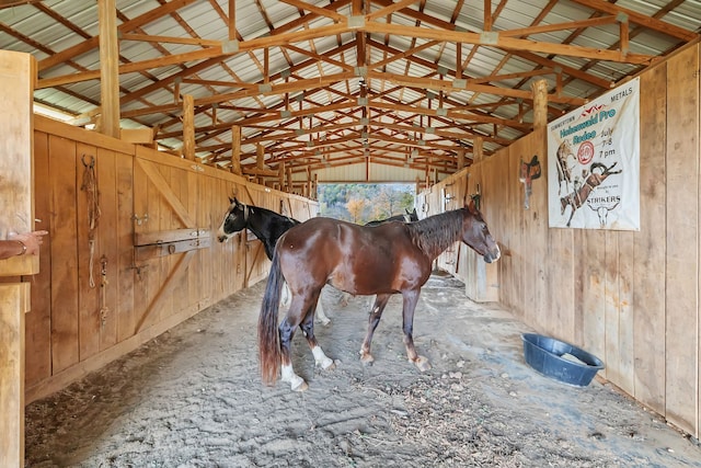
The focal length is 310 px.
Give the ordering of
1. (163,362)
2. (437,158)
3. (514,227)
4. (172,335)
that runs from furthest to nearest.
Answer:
(437,158) > (514,227) > (172,335) > (163,362)

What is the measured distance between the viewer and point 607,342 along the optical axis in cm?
250

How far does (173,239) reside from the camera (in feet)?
12.3

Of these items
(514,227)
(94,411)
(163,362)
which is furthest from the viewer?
(514,227)

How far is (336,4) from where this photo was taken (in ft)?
20.3

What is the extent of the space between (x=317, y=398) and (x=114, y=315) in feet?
6.78

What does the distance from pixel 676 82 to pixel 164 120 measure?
10.5 meters

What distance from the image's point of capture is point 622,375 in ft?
7.65

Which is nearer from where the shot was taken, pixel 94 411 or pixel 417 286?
pixel 94 411

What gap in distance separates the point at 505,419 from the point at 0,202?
9.07 ft

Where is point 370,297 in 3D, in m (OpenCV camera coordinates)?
(0.34, 1.07, 5.24)

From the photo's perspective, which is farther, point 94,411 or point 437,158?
point 437,158

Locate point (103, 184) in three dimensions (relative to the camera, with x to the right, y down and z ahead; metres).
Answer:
(-2.18, -0.44, 2.76)

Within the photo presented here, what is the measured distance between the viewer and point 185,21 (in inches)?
214

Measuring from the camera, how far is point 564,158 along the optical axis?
301 centimetres

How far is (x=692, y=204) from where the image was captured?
71.5 inches

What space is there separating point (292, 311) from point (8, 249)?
5.79 ft

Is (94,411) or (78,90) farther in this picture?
(78,90)

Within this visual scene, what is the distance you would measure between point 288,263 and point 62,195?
176 cm

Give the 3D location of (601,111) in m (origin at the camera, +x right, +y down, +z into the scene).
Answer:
(2.03, -0.99, 2.52)

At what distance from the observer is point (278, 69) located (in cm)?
870

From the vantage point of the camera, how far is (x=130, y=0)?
459 cm

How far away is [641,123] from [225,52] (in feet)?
17.1
